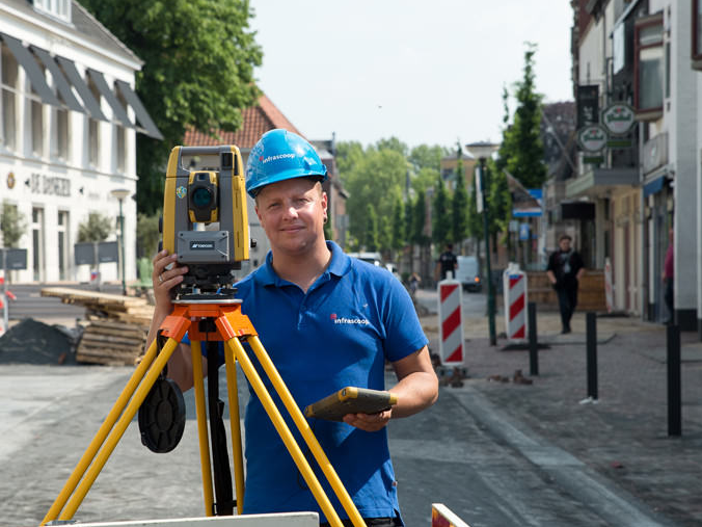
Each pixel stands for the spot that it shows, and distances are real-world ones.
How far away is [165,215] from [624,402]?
11.1 metres

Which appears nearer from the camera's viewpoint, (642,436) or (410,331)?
(410,331)

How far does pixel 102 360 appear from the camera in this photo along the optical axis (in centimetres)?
2004

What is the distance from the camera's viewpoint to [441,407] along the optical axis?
13617 millimetres

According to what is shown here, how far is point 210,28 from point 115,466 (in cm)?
3857

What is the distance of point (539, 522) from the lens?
757 centimetres

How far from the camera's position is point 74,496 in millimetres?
2805

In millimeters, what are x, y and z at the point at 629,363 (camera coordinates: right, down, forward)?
(4038, 1448, 18418)

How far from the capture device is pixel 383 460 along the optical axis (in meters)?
3.30

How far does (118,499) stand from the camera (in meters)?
8.13

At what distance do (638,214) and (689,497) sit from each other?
28.0 meters

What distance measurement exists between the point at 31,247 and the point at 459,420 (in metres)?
26.9

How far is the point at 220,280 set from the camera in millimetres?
3162

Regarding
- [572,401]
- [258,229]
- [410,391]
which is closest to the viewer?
[410,391]

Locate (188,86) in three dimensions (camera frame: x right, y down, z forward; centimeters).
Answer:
(-604, -656, 4674)

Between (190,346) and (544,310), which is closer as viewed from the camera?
(190,346)

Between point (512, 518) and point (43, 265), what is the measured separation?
32.5 m

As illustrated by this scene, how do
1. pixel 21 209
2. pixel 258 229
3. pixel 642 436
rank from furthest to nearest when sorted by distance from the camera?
pixel 258 229, pixel 21 209, pixel 642 436

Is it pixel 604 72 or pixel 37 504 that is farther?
pixel 604 72

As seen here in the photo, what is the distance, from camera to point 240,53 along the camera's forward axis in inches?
1941

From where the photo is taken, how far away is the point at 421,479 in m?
8.87

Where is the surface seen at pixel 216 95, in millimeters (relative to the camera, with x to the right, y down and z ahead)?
(-5066, -6335, 47399)

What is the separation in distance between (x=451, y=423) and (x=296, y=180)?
9318 mm
